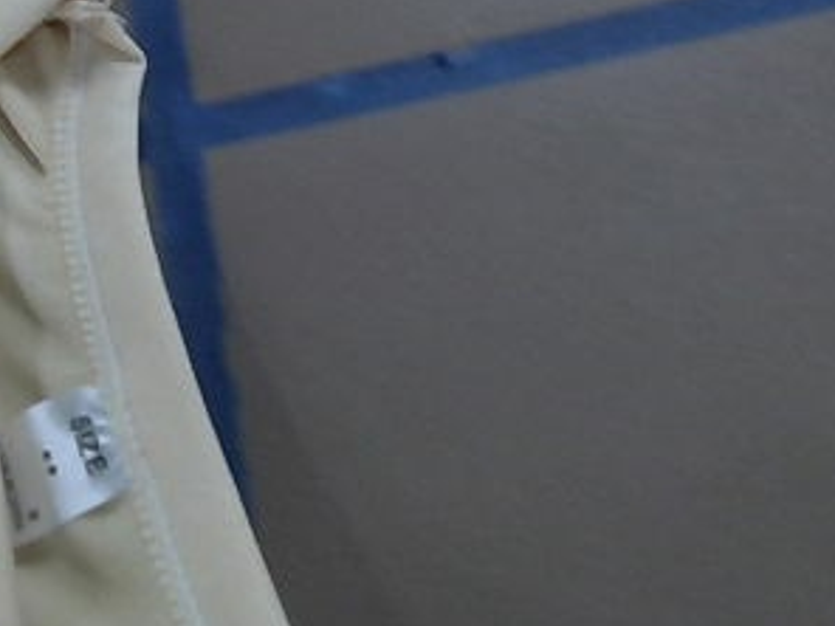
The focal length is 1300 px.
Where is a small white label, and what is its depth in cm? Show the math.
Pixel: (66, 472)
Endpoints: (36, 406), (75, 518)
Span in pixels = sqrt((75 - 36)^2 + (518 - 406)^2) = 119 px
Physical span ≈ 2.0 cm
Depth = focal length * physical span / span in pixels = 1300 * 2.0 / 119 = 21.8 cm
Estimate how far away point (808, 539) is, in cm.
20.2
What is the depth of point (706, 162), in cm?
23.0
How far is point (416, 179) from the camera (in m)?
0.24
